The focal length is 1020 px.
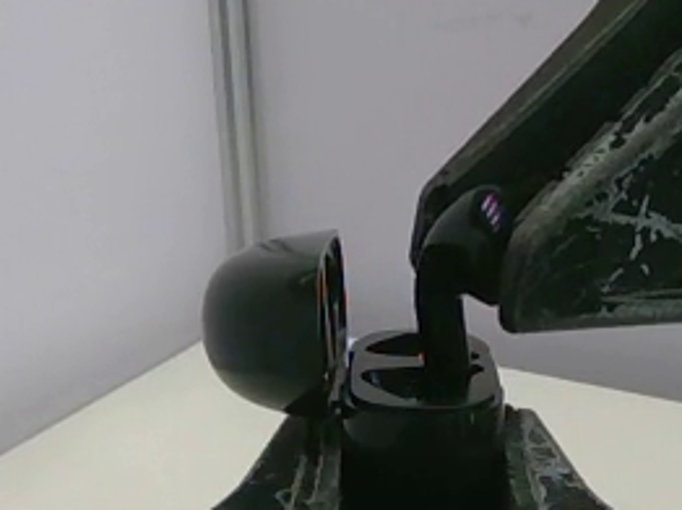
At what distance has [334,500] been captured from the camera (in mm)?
107

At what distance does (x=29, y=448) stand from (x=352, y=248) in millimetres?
338

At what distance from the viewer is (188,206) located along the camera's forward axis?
942 millimetres

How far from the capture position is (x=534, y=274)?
0.121 metres

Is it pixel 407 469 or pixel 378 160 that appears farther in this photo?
pixel 378 160

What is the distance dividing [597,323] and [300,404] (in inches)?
1.53

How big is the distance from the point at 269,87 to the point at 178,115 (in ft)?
0.302

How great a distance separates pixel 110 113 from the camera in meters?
0.847

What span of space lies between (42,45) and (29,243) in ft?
0.482

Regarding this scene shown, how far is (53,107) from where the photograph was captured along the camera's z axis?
797 millimetres

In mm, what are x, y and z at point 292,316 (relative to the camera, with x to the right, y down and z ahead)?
(-6, 7, 122)

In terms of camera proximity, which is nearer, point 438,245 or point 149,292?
point 438,245

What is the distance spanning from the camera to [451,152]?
0.877 metres

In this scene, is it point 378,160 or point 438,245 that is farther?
point 378,160

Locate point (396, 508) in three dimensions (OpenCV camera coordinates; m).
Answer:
(0.007, 0.030, 0.120)

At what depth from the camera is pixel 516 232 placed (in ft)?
0.397

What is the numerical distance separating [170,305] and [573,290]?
32.89 inches

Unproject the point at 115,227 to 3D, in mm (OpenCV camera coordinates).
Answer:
(-185, -22, 869)

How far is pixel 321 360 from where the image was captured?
0.123 m

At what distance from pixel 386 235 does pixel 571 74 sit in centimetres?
79.6

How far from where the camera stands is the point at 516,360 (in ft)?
2.901
